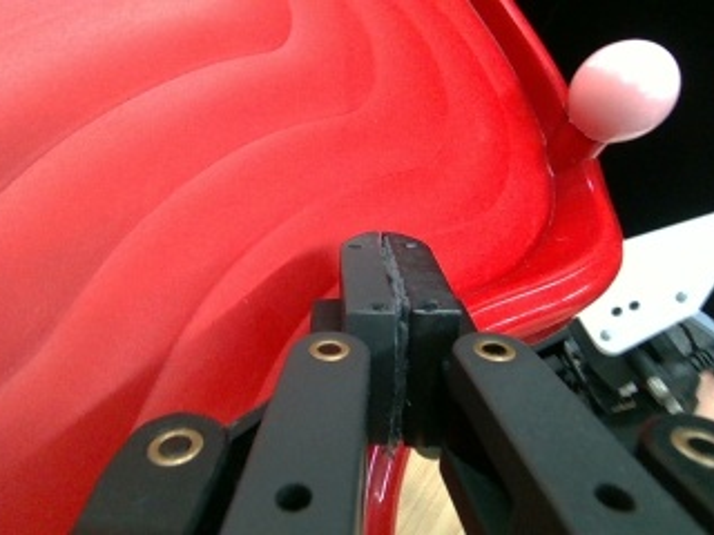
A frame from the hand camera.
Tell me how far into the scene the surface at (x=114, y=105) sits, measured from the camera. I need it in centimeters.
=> 9 cm.
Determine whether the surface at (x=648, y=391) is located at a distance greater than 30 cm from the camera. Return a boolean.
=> false
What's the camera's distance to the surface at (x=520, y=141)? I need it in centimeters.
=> It's 16 cm away.
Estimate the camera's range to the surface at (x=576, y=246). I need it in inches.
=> Estimated at 6 in.
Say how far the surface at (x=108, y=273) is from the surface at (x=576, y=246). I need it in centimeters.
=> About 12 cm apart.
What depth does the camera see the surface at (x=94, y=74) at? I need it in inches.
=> Looks like 3 in.
